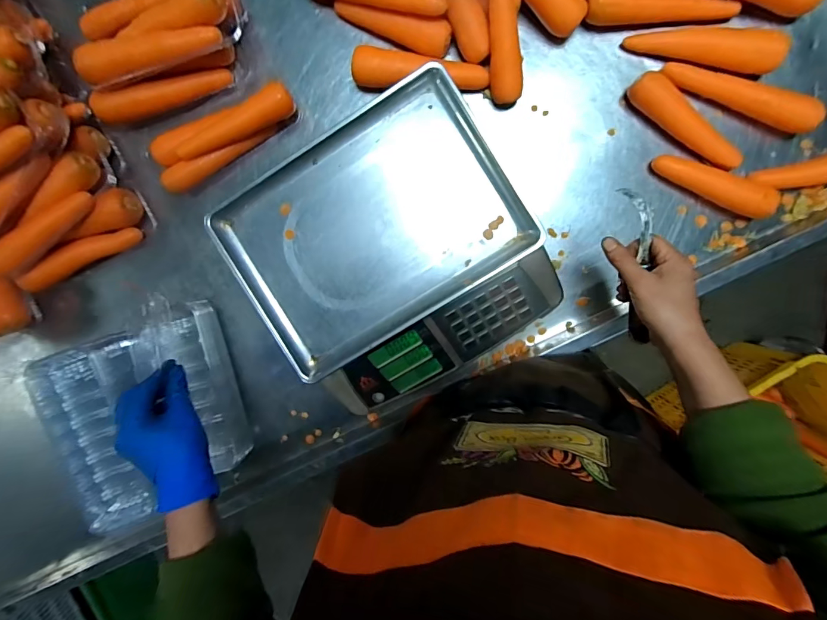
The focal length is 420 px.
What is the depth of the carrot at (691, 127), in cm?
56.0
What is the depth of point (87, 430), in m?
0.551
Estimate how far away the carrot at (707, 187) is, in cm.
56.0
